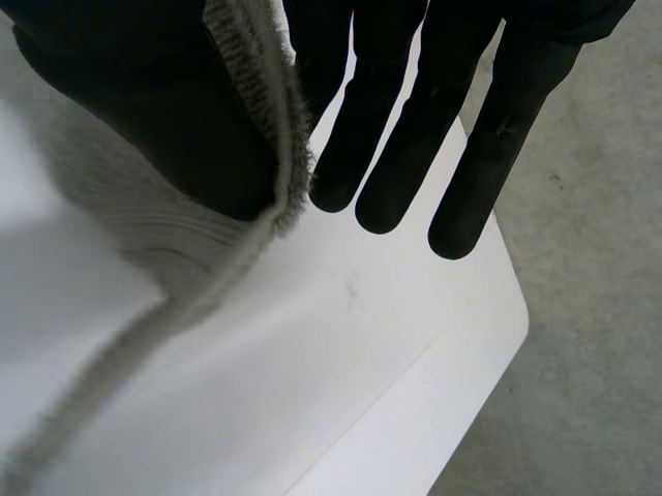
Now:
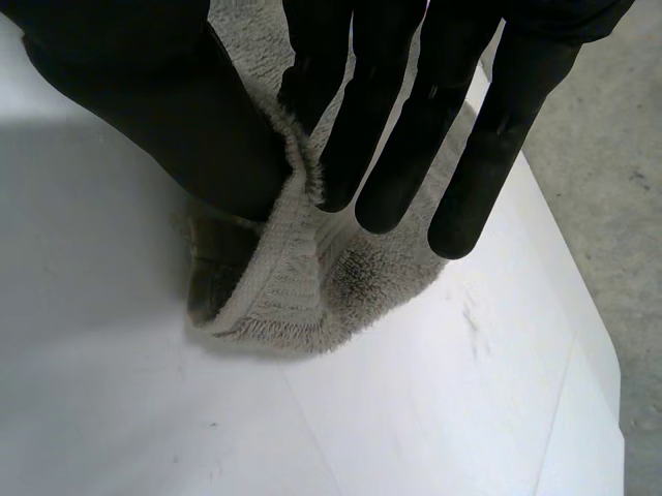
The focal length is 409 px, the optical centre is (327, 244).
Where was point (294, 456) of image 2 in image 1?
[200, 351]
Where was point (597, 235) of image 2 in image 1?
[523, 222]
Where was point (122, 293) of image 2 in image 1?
[117, 272]
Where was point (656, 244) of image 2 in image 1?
[565, 235]
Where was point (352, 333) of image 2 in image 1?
[244, 294]
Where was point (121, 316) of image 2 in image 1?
[117, 282]
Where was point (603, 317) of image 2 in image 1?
[523, 289]
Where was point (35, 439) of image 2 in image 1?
[82, 329]
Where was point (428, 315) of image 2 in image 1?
[312, 285]
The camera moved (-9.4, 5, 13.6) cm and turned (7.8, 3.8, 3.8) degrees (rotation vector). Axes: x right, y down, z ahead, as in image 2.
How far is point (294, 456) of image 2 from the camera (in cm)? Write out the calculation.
Match in image 1: (200, 351)
Lens distortion: small
With the camera's turn undone = (200, 351) rotated by (-7.8, -3.8, -3.8) degrees = (172, 426)
Shift in x = 172 - 294 = -122 px
Pixels from centre = 172 - 327 = -155 px
Depth = (focal length × move right - pixels from centre × move ahead) / shift = (409 × (-9.4) - (-155) × 13.6) / (-122) = (-3844.6 - (-2108)) / (-122) = -1736.6 / (-122) = 14.2 cm
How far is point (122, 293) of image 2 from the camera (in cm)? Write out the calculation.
Match in image 1: (117, 272)
Lens distortion: small
With the camera's turn undone = (117, 272) rotated by (-7.8, -3.8, -3.8) degrees = (81, 347)
Shift in y = 347 - 293 = 54 px
Pixels from centre = 347 - 244 = 103 px
Depth = (focal length × move down - pixels from centre × move ahead) / shift = (409 × 5 - 103 × 13.6) / 54 = (2045 - 1400.8) / 54 = 644.2 / 54 = 11.9 cm
